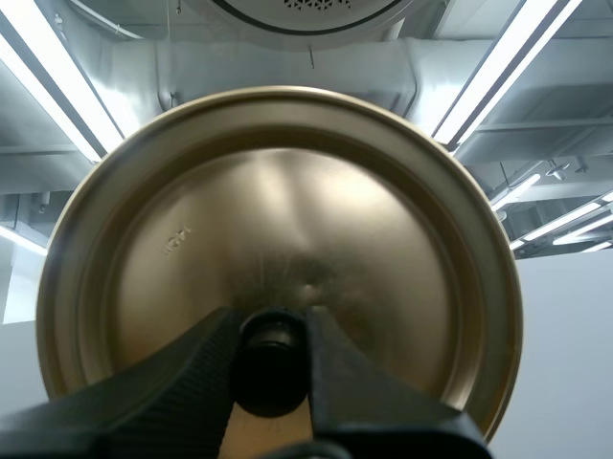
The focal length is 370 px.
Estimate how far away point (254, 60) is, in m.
1.885
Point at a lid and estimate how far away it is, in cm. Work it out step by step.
Position in the image: (292, 198)
Opposite edges: (55, 231), (515, 273)
Size in pixels = √((515 - 55)² + (273 - 231)²) = 462 px
True size ≈ 16.9 cm
Distance = focal length · true size / size in pixels = 370 · 16.9 / 462 = 13.5 cm
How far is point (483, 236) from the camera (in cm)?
13.6
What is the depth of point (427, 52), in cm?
200.0
